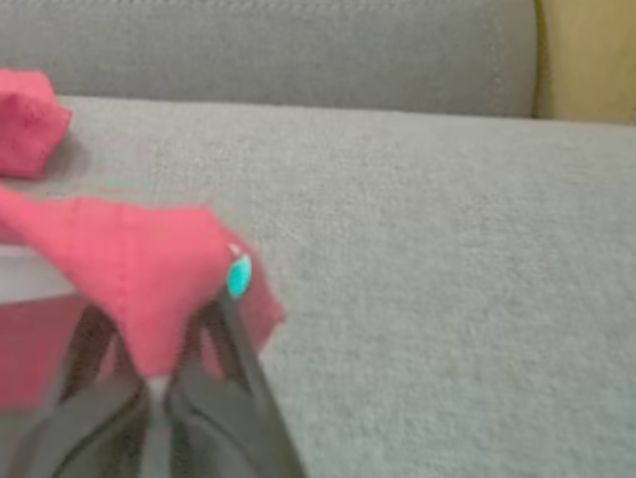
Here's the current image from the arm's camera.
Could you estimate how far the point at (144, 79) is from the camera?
approximately 42.9 centimeters
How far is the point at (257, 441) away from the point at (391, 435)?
approximately 12.6 centimeters
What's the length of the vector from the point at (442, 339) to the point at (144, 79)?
approximately 27.1 centimeters
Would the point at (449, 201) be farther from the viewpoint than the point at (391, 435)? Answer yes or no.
yes
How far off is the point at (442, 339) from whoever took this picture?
approximately 21.9 centimeters
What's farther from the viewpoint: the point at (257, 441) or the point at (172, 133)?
the point at (172, 133)
